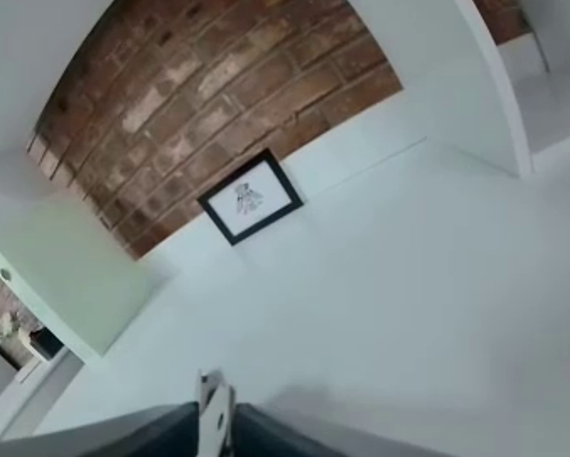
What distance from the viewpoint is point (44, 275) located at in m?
0.311

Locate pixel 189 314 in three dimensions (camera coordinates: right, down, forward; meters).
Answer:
(-0.128, 0.117, 0.315)

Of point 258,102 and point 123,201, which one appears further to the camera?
point 123,201

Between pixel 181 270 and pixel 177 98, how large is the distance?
0.367m

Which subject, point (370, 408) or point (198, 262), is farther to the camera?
point (198, 262)

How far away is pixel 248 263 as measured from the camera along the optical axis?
0.356 m

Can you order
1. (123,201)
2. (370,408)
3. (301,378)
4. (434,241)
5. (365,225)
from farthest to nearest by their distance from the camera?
1. (123,201)
2. (365,225)
3. (434,241)
4. (301,378)
5. (370,408)

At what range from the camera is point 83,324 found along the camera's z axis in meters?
0.338

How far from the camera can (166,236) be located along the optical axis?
0.595 m

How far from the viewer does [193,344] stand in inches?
9.53

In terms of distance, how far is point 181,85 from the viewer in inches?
17.85

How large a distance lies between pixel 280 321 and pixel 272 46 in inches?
18.12

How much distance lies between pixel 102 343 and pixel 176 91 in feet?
1.692

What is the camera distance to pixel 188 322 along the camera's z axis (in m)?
0.294

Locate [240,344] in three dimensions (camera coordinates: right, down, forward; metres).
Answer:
(-0.036, 0.102, 0.205)

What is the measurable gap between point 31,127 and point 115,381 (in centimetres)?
60.8

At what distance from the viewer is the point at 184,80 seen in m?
0.449

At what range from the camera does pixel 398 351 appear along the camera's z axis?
0.132 m

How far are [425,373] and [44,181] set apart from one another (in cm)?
75.5

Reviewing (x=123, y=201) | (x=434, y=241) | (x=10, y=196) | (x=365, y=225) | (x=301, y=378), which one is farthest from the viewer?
(x=123, y=201)

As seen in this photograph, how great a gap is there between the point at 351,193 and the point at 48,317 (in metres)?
0.548

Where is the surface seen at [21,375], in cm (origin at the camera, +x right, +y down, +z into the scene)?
(-132.5, 71.9, 70.2)
